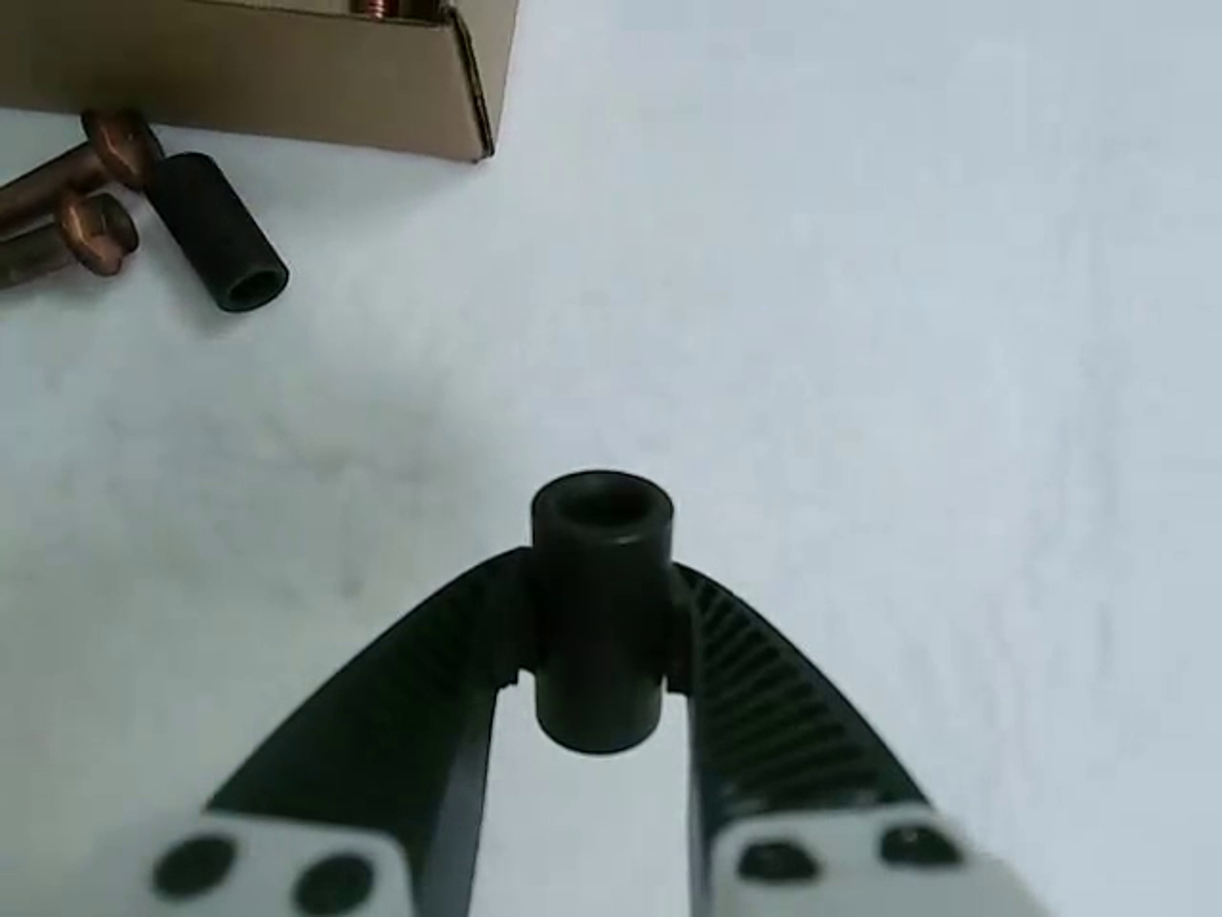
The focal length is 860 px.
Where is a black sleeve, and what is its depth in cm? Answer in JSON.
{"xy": [602, 606], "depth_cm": 12.1}
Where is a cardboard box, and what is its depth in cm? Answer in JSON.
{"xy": [249, 79], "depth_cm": 19.9}
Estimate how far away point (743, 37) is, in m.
0.231
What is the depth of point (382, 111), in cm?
20.5
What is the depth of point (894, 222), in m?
0.221
